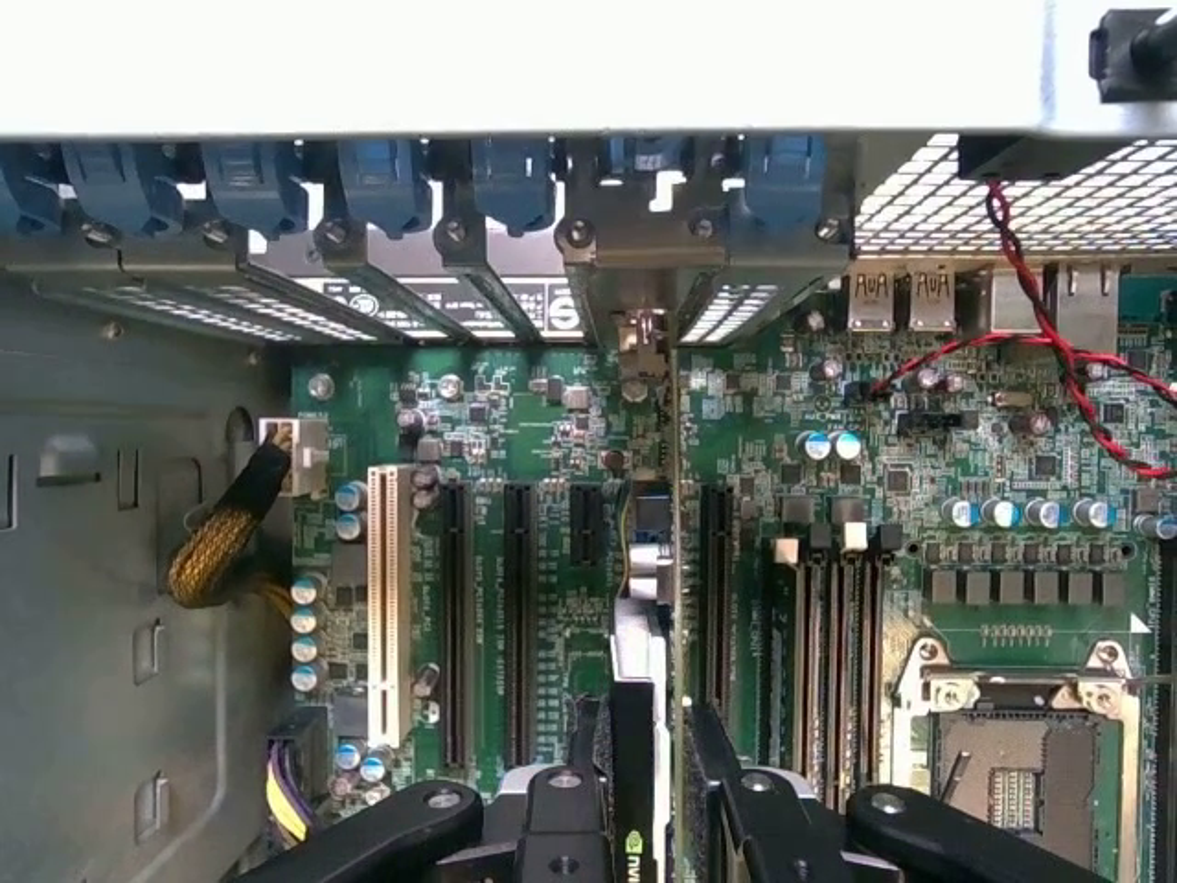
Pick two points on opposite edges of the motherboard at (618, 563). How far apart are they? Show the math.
Physical size ≈ 27.5 cm
Opposite edges: (294, 538), (1161, 607)
Size in pixels = √((1161 − 294)² + (607 − 538)²) = 870 px
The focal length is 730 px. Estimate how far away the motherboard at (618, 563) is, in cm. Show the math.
Depth = focal length × physical size ÷ size in pixels = 730 × 27.5 ÷ 870 = 23.1 cm
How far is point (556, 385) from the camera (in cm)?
22.8
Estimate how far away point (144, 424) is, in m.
0.17
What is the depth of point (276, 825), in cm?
21.1
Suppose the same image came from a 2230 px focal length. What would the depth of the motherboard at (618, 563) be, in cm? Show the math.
Depth = focal length × physical size ÷ size in pixels = 2230 × 27.5 ÷ 870 = 70.5 cm
